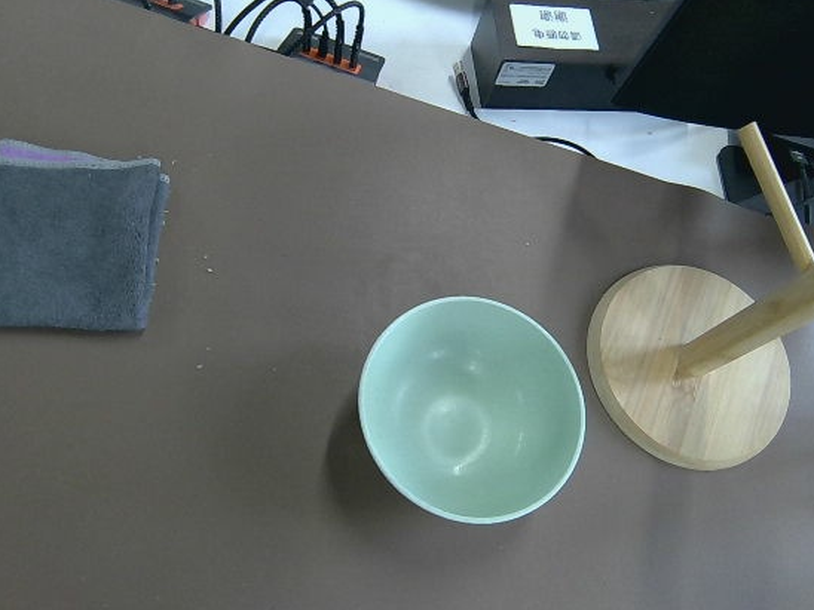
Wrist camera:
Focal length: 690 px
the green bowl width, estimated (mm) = 134
